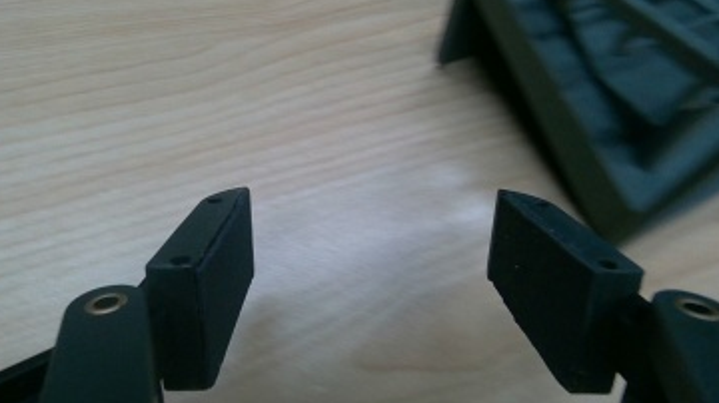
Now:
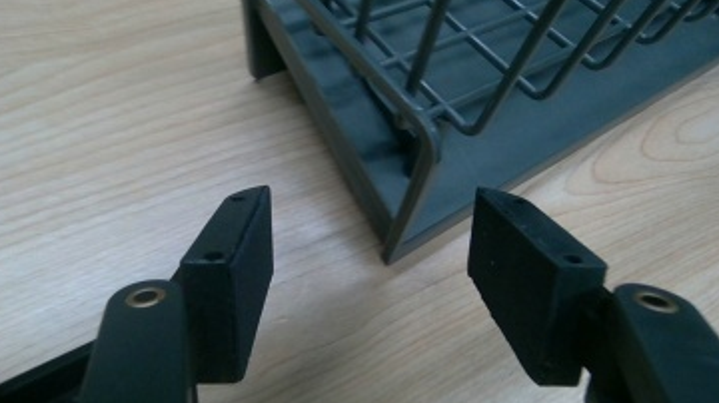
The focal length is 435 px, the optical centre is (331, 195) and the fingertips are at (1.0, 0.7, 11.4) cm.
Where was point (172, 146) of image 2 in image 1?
[366, 126]
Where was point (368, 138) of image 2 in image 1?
[596, 123]
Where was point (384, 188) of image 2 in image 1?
[618, 176]
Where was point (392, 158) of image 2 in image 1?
[620, 146]
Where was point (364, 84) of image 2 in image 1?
[587, 69]
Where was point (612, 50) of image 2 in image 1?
out of view
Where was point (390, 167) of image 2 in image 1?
[620, 155]
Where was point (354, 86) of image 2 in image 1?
[577, 71]
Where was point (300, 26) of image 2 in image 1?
[528, 6]
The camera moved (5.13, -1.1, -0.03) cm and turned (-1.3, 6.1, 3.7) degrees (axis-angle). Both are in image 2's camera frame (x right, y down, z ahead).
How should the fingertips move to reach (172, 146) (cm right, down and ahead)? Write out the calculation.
In image 1: (366, 126)
Lens distortion: small
Without the rotation = (366, 126) rotated by (1.3, -6.1, -3.7) degrees = (315, 115)
Disparity in x = 315 − 172 = 143 px
Pixels from centre = 315 − 331 = -16 px
Depth = (focal length × move right − pixels from centre × move ahead) / disparity = (435 × 5.13 − (-16) × (-0.03)) / 143 = (2231.55 − 0.48) / 143 = 2231.07 / 143 = 15.6 cm
Right of the camera = (x − centre x) × depth / focal length = (172 − 331) × 15.6 / 435 = -5.7 cm
Down from the camera = (y − centre y) × depth / focal length = (146 − 195) × 15.6 / 435 = -1.8 cm
From the fingertips = (right, down, depth) − fingertips = (-5.7, -1.8, 15.6) − (1.0, 0.7, 11.4) = (-6.7, -2.5, 4.2) cm
Is that point where the fingertips would close? no
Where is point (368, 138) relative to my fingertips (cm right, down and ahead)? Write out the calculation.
In image 1: (596, 123)
Lens distortion: small
Without the rotation = (596, 123) rotated by (1.3, -6.1, -3.7) degrees = (532, 102)
Disparity in x = 532 − 368 = 164 px
Pixels from centre = 532 − 331 = 201 px
Depth = (focal length × move right − pixels from centre × move ahead) / disparity = (435 × 5.13 − 201 × (-0.03)) / 164 = (2231.55 − (-6.03)) / 164 = 2237.58 / 164 = 13.6 cm
Right of the camera = (x − centre x) × depth / focal length = (368 − 331) × 13.6 / 435 = 1.2 cm
Down from the camera = (y − centre y) × depth / focal length = (138 − 195) × 13.6 / 435 = -1.8 cm
From the fingertips = (right, down, depth) − fingertips = (1.2, -1.8, 13.6) − (1.0, 0.7, 11.4) = (0.2, -2.5, 2.2) cm
Is that point where the fingertips would close? no
